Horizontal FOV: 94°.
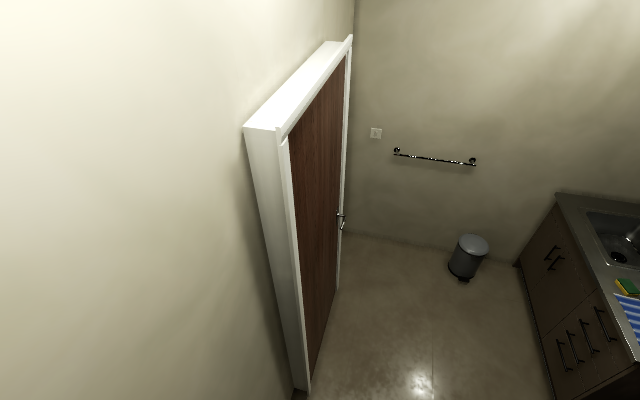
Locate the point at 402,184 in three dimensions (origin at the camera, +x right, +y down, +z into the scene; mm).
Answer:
(724, -136, 2639)

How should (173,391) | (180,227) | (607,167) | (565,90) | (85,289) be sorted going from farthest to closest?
(607,167)
(565,90)
(173,391)
(180,227)
(85,289)

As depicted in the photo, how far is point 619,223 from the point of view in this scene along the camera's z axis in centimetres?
211.2

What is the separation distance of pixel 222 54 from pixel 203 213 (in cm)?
34.9

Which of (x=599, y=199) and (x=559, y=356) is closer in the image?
(x=559, y=356)

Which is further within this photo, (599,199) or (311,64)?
(599,199)

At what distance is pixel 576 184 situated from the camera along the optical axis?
87.43 inches

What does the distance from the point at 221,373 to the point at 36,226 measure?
2.470ft

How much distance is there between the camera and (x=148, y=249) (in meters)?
0.534

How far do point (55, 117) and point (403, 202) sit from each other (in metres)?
2.645

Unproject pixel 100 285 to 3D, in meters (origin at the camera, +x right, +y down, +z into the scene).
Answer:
(-0.330, 0.128, 0.452)

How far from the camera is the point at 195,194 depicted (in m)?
0.639

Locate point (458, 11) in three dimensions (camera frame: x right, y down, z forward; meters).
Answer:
(0.807, -1.098, 1.751)

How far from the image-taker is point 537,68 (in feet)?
5.989

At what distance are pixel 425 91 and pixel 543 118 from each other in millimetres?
786

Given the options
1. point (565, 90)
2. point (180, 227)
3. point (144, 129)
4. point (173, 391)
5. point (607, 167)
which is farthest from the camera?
point (607, 167)

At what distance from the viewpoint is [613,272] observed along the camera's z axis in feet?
5.700

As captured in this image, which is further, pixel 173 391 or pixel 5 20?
pixel 173 391

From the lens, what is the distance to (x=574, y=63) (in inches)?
69.32

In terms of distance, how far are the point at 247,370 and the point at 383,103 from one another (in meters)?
1.889

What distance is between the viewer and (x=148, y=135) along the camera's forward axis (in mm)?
490

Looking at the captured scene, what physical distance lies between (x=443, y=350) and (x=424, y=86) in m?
1.957

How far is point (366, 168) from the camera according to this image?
263.3cm
